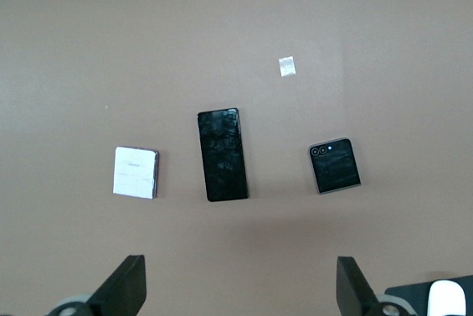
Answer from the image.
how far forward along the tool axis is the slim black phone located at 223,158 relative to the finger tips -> 39.8 centimeters
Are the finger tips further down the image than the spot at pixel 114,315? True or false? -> false
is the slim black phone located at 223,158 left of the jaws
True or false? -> true
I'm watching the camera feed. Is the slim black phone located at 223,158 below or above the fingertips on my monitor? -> above
